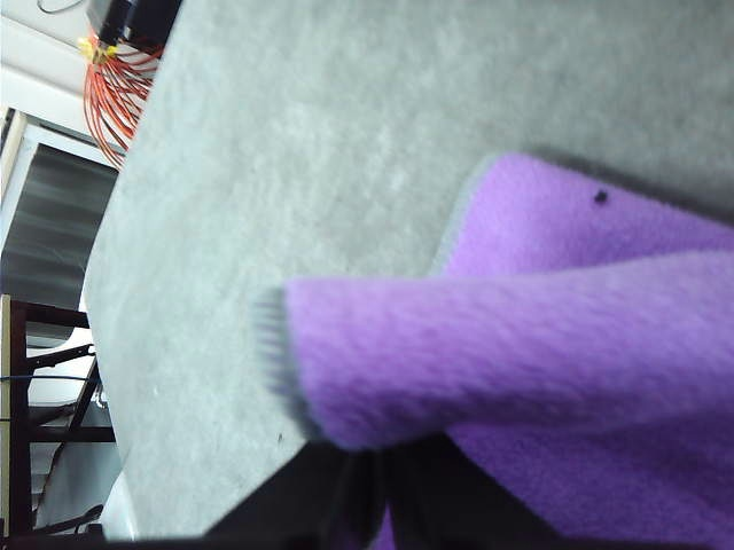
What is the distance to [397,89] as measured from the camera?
0.817 feet

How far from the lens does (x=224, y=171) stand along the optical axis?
15.16 inches

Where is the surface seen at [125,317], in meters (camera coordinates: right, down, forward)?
(-0.231, 0.041, 0.479)

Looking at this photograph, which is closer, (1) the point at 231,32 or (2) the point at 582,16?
(2) the point at 582,16

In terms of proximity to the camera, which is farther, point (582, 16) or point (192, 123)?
point (192, 123)

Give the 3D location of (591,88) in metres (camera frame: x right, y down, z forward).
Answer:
(0.070, -0.060, 0.170)

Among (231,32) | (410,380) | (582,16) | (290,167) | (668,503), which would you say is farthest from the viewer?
(231,32)

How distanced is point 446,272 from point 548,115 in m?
0.07

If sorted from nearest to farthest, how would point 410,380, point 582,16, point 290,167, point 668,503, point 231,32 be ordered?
point 410,380, point 668,503, point 582,16, point 290,167, point 231,32

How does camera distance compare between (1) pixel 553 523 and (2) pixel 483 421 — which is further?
(1) pixel 553 523

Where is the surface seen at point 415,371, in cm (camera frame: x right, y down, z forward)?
(0.7, 1.7, 8.9)

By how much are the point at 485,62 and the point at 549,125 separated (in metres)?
0.05

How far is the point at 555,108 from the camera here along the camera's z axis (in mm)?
179

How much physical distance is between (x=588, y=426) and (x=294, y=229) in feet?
0.70

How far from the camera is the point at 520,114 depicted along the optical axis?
7.48 inches

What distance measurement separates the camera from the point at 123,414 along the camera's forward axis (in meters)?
0.43

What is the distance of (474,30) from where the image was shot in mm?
219

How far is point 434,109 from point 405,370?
0.542ft

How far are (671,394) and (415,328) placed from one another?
5.2 cm

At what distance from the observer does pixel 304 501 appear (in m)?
0.07

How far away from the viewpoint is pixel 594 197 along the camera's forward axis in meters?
0.14

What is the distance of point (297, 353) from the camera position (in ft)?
0.28

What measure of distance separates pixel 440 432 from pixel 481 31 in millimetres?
179
